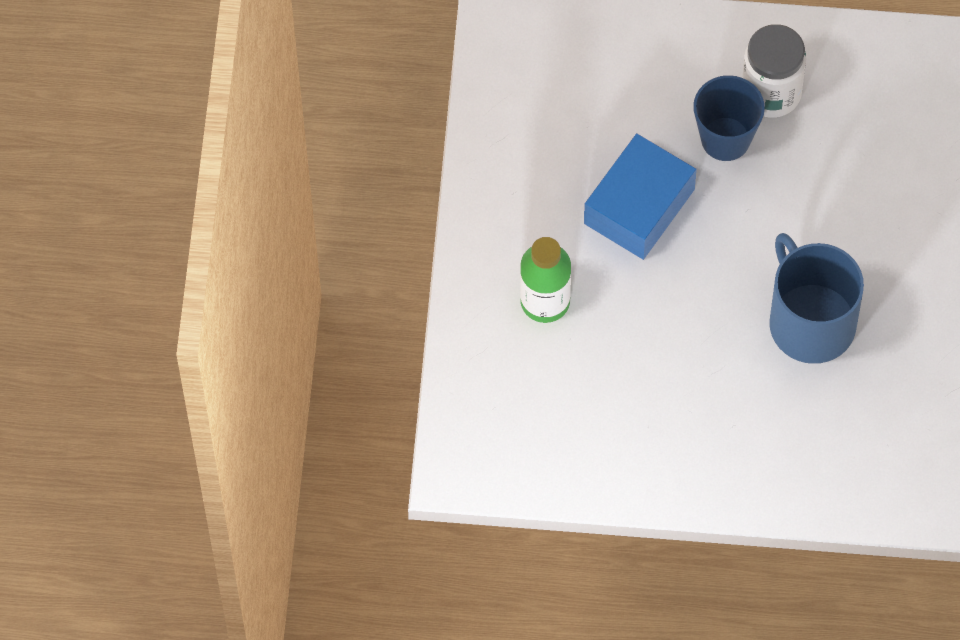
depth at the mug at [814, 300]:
4.48 m
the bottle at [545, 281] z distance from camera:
4.39 m
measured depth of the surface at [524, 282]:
4.41 m
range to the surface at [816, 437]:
4.42 m
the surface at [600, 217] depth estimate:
4.48 m
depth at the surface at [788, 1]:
5.64 m
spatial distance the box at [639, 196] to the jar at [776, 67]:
0.20 m
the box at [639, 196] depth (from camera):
4.48 m
